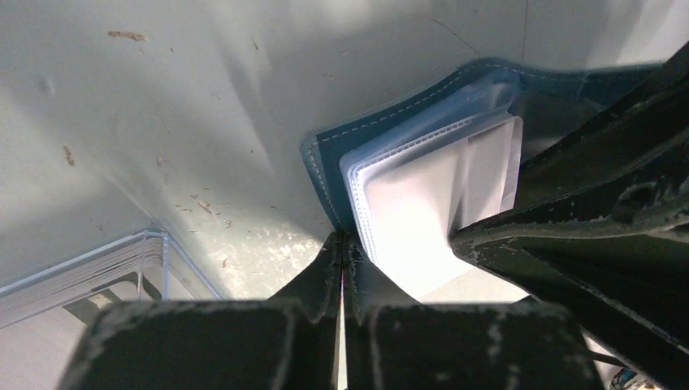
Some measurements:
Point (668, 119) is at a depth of 8.5 centimeters.
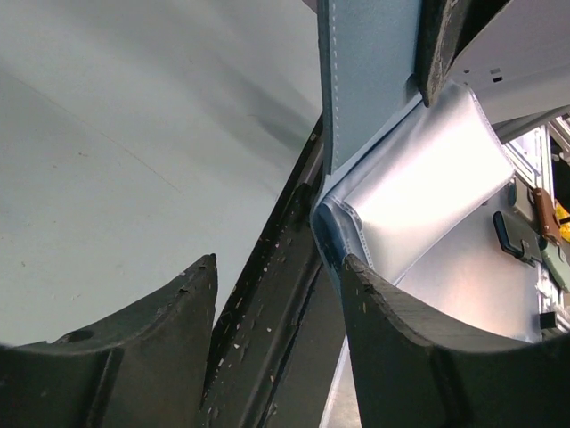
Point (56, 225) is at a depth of 31.0 centimeters.
